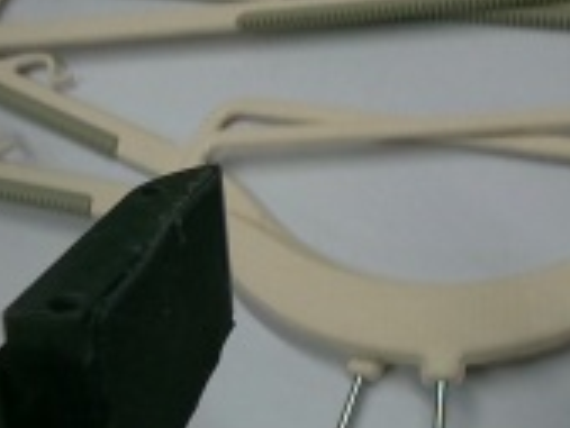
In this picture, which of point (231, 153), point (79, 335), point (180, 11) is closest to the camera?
point (79, 335)

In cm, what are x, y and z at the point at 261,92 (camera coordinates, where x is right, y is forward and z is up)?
(-0.7, 23.5, 3.8)

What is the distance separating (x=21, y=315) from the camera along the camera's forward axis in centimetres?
7.2

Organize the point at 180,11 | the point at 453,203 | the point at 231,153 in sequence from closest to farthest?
the point at 453,203 → the point at 231,153 → the point at 180,11

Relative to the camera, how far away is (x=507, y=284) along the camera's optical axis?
0.17m

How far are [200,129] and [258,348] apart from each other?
7.8 cm

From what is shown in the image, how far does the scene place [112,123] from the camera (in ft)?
0.80

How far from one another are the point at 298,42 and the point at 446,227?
9.3cm

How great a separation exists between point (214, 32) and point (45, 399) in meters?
0.20

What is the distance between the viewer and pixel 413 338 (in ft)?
0.55

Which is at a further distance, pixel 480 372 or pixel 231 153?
pixel 231 153

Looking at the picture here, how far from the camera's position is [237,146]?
0.735ft

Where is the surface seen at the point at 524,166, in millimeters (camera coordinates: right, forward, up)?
(63, 186, 12)

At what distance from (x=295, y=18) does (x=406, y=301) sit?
116 mm

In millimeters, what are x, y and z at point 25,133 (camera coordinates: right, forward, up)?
(-83, 258, 27)

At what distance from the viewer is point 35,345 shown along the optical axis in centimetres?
7.2

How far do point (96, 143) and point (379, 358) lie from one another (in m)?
0.12

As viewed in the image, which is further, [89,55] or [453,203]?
[89,55]

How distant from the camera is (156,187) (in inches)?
3.86

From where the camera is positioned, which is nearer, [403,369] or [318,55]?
[403,369]

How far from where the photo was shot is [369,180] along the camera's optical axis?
0.660 feet

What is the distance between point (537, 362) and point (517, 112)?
0.235 feet

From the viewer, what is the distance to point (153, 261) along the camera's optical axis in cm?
8.2
